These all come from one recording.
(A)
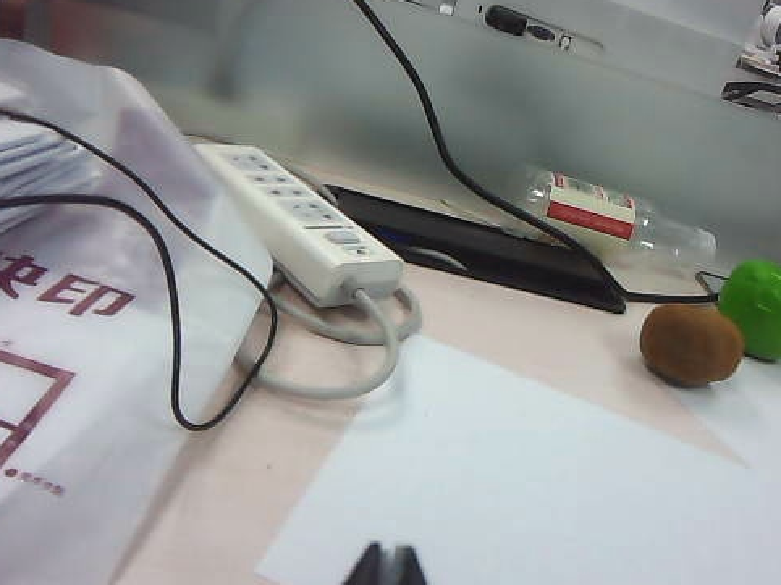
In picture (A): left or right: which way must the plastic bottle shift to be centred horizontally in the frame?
left

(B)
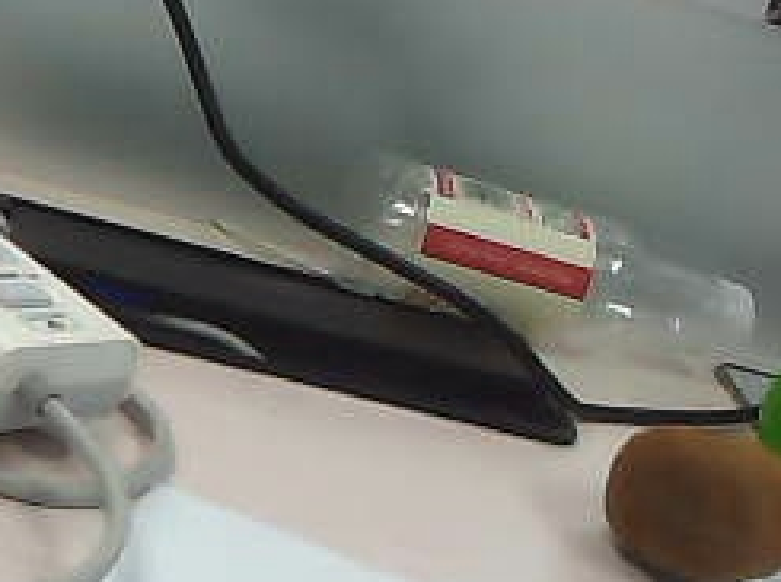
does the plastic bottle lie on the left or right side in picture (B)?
right

